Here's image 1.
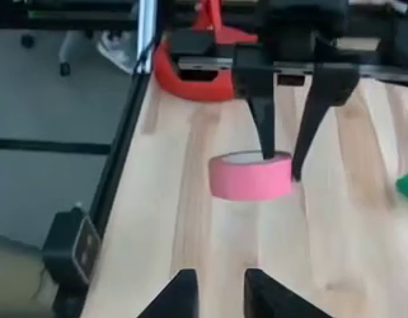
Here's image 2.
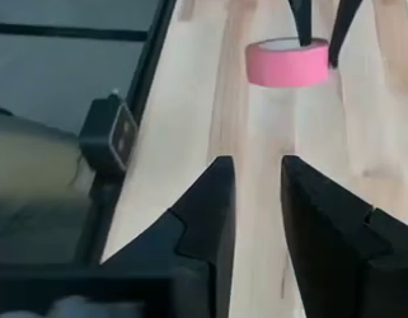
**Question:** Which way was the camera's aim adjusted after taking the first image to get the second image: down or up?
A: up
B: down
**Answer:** B

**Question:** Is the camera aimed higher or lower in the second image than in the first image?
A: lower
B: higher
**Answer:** A

